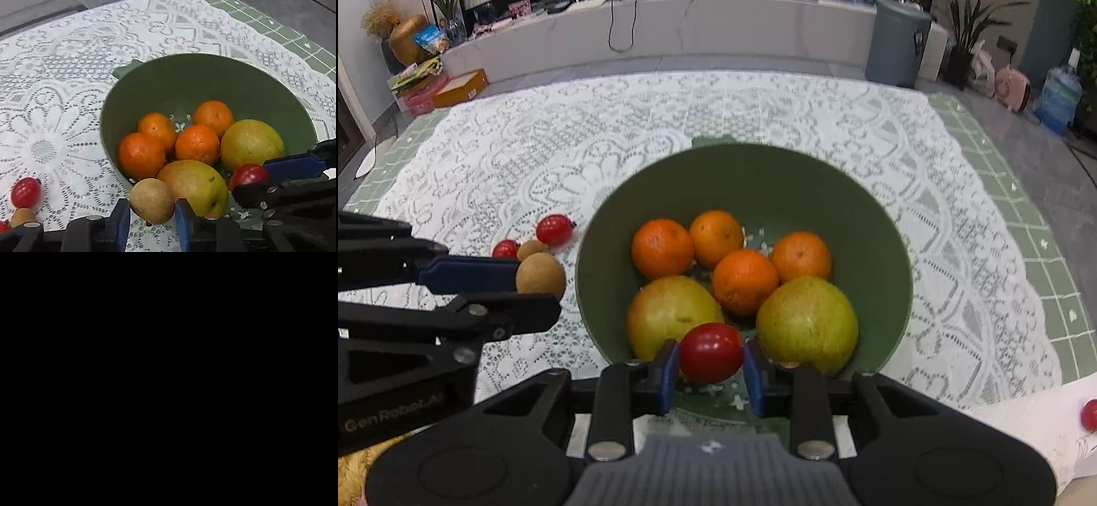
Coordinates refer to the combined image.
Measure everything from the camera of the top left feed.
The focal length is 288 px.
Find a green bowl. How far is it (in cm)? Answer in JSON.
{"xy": [185, 74], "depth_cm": 31.5}
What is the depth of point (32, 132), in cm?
32.9
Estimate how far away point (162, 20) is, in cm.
51.9
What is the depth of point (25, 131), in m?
0.329
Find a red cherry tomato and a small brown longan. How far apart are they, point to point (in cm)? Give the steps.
Red cherry tomato: at (248, 176), depth ≈ 19.6 cm
Small brown longan: at (151, 200), depth ≈ 15.3 cm
Difference across the image ≈ 6.8 cm
Depth difference = 19.6 - 15.3 = 4.3 cm
Distance = sqrt(difference across the image^2 + depth difference^2) = sqrt(6.8^2 + 4.3^2) = 8.0 cm
